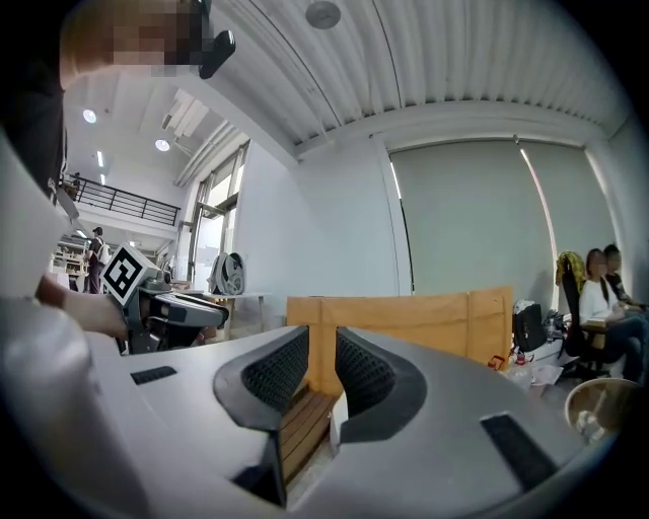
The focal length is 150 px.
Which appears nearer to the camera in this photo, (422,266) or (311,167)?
(422,266)

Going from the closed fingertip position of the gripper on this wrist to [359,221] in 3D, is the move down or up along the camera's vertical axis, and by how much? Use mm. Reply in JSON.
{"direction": "up", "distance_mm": 376}

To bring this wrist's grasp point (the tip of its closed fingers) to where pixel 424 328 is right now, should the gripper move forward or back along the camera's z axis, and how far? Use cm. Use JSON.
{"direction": "forward", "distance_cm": 86.7}

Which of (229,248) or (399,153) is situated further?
(229,248)

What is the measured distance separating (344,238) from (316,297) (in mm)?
615

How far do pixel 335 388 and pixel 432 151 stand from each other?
102.62 inches

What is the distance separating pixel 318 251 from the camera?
5.076 feet

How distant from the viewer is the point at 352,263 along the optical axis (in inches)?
54.25

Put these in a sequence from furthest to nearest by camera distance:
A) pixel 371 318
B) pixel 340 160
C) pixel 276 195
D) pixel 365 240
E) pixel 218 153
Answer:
pixel 218 153
pixel 276 195
pixel 340 160
pixel 365 240
pixel 371 318

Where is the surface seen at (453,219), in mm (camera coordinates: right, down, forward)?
(1197, -336, 1144)

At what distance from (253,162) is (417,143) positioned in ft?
8.536

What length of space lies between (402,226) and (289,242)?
1.187m

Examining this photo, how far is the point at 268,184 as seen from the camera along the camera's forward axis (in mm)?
2071

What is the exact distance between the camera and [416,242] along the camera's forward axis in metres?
1.292

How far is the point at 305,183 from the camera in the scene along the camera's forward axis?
1.742m

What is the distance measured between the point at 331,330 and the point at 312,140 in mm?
2149

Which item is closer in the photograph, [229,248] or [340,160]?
[340,160]

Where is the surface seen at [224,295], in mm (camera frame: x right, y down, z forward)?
(-853, 341, 1162)

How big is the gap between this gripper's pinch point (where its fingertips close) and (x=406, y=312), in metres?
1.206

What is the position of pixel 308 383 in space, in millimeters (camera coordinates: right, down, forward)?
(-153, 1290, 1277)

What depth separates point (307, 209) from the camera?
5.505 ft

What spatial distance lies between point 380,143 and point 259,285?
220.8cm

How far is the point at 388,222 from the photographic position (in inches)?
50.07

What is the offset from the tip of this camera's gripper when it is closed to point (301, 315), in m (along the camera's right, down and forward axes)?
(-0.210, 0.531, 1.320)

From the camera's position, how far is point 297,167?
1846mm

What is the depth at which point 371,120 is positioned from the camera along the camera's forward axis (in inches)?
51.74

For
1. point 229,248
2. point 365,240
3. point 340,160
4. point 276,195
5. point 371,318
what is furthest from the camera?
point 229,248
